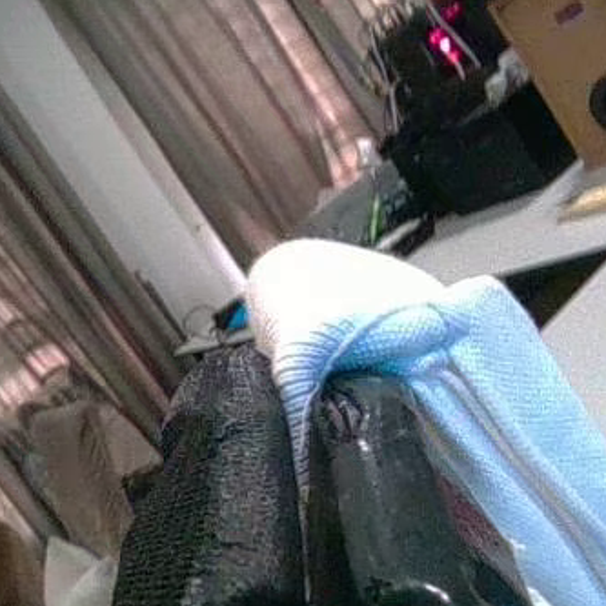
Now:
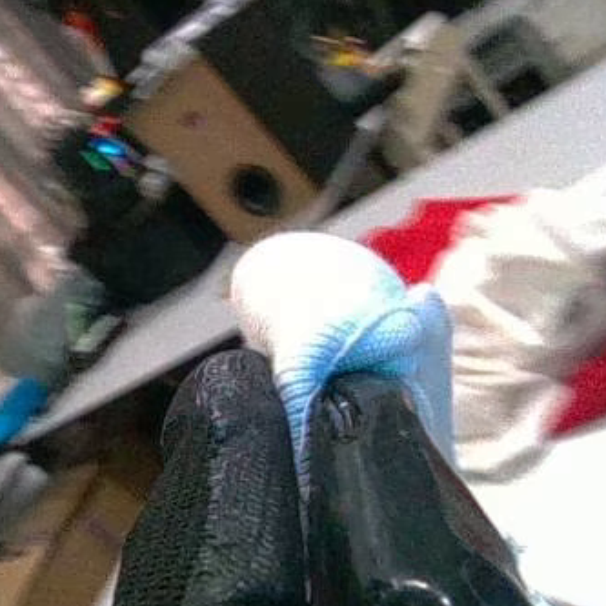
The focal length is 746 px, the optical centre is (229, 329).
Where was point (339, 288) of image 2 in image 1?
moved
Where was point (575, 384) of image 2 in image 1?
out of view
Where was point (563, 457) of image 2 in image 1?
out of view
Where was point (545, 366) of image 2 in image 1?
out of view
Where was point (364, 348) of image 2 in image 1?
moved
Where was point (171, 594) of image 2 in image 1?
on the gripper
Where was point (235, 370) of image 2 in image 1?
on the gripper
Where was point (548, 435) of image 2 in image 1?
out of view
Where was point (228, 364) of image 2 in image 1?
on the gripper
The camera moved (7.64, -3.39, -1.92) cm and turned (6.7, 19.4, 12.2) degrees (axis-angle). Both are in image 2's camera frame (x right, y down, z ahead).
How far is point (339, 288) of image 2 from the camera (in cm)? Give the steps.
In image 1: it moved, so can't triangulate
Depth by eye ≈ 8.5 cm
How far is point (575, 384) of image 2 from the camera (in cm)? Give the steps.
In image 1: out of view, so can't triangulate
Depth by eye ≈ 45.8 cm
